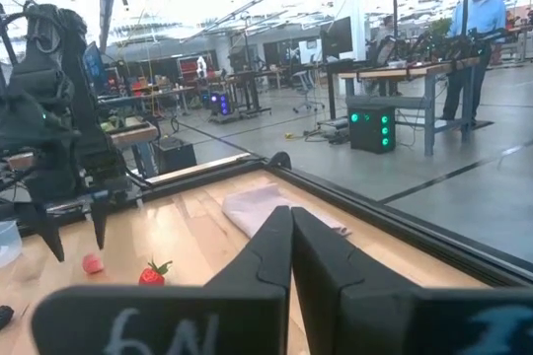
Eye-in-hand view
left or right to line up w/ the strawberry seen at (152, 276)? -> left
Estimate how much forward motion is left before the fingertips come level with the strawberry seen at (152, 276). -> 24.1 cm
